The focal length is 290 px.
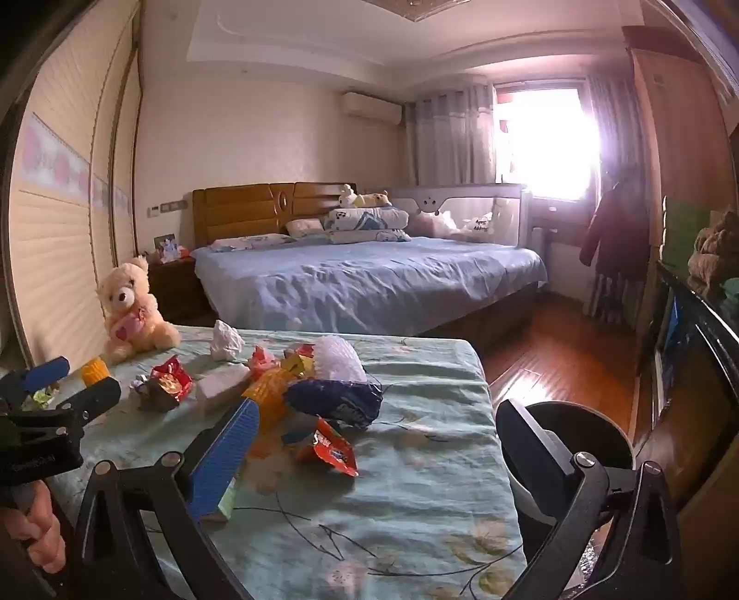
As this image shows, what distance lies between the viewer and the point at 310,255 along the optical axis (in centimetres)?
132.9

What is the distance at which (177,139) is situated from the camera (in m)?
1.68

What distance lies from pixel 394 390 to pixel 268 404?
0.17 metres

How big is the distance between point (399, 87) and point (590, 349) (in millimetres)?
3224

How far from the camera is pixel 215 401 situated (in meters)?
0.31

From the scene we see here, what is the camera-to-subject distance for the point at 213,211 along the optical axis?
204.9cm

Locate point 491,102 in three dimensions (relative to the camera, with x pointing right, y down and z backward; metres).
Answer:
(1.163, -2.147, -2.063)

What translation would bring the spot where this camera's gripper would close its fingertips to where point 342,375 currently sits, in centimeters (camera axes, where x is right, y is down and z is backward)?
(-3.8, 2.9, -18.7)

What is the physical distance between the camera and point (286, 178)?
2464 millimetres

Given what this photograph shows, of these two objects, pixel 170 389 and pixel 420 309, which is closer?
pixel 170 389

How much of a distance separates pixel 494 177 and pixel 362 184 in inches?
58.30

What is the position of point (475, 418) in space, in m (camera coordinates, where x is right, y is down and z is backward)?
(0.121, 0.122, -0.315)

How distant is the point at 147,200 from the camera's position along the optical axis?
1.67m

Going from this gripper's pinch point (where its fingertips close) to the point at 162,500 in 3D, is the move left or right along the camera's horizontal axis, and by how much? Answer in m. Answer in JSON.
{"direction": "left", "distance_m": 0.056}

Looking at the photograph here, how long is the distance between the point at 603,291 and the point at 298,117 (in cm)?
328.0

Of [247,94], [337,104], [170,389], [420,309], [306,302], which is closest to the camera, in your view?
[170,389]

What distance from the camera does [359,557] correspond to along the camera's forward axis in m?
0.16

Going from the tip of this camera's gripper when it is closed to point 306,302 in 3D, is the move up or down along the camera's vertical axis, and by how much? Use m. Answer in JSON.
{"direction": "up", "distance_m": 0.074}

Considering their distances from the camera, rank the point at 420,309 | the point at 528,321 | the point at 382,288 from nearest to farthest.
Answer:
the point at 382,288 < the point at 420,309 < the point at 528,321

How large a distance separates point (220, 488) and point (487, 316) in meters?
1.35

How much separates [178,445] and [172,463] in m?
0.28

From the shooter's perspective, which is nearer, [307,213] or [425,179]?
[307,213]

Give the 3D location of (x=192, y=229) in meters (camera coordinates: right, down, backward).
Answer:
(-1.578, -0.763, -2.018)

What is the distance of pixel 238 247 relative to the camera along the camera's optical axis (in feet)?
6.29

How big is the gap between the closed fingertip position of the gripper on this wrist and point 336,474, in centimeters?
16.9

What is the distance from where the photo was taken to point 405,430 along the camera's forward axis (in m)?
0.30
